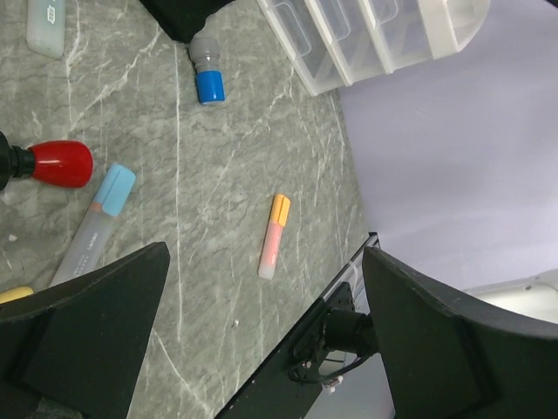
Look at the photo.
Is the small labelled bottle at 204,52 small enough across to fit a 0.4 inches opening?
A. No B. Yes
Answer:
A
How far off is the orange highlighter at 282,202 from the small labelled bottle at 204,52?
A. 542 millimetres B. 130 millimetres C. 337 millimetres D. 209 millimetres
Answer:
D
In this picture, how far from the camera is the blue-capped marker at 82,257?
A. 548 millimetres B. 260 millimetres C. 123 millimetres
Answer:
B
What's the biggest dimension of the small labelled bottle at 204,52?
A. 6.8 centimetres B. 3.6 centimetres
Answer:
A
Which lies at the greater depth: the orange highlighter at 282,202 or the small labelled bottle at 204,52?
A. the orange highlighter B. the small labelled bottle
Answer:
A
